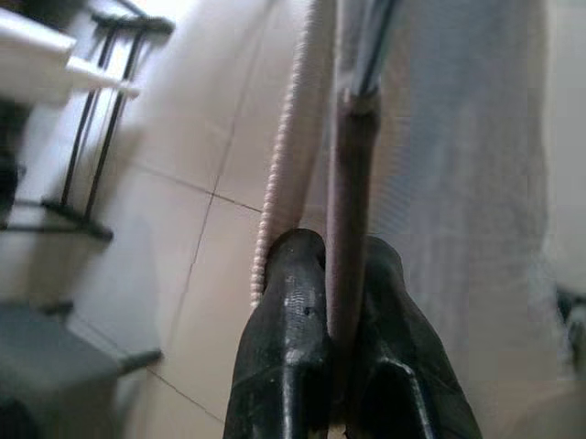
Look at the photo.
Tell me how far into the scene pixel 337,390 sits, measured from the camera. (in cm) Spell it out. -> Six centimetres.
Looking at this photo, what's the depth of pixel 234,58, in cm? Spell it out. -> Ninety-nine centimetres.
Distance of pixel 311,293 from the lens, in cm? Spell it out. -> Six centimetres.
